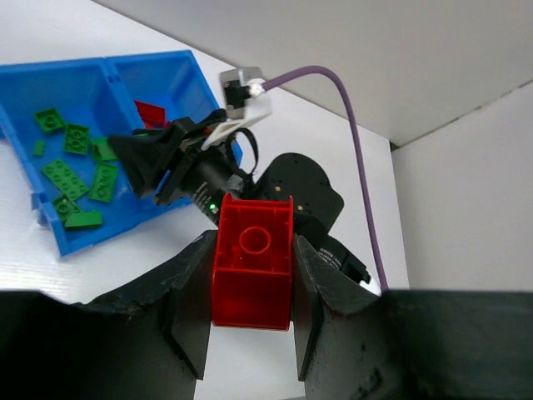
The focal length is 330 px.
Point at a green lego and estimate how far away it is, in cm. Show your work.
Pixel: (56, 171)
Opposite edges: (49, 163), (81, 195)
Apparent size = sqrt((81 - 49)^2 + (195 - 163)^2) = 45 px
Actual size: about 6.4 cm
Depth = focal length * actual size / apparent size = 330 * 6.4 / 45 = 46.9 cm
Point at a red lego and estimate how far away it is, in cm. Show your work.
Pixel: (252, 266)
Opposite edges: (249, 327), (256, 200)
Apparent size = sqrt((256 - 249)^2 + (327 - 200)^2) = 127 px
Actual size: about 5.5 cm
Depth = focal length * actual size / apparent size = 330 * 5.5 / 127 = 14.3 cm
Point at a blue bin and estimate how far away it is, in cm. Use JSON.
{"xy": [93, 92], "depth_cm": 50.6}
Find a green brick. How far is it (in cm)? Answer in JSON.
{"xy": [51, 122], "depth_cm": 48.7}
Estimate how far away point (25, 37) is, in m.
0.522
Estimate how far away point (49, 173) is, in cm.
47.5
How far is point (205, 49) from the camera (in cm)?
72.2
